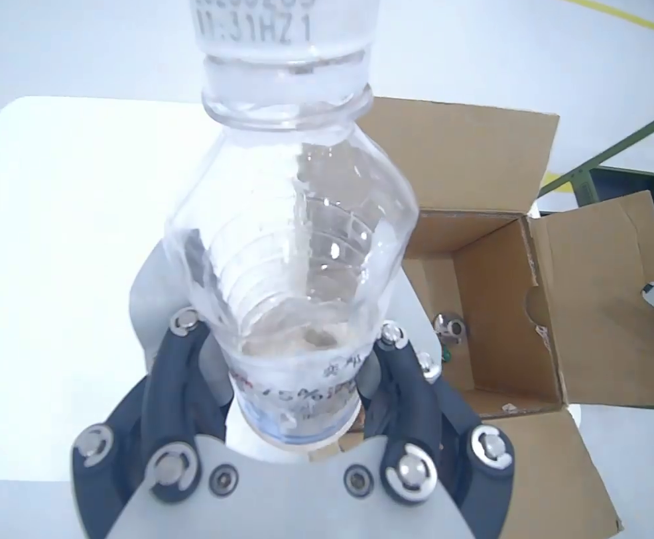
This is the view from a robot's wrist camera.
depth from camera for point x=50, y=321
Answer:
about 40.7cm
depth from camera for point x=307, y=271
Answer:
about 7.8cm
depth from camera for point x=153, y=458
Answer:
about 5.9cm
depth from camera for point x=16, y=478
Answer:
about 35.4cm
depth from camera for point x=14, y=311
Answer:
about 39.8cm
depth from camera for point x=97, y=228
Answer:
about 45.3cm
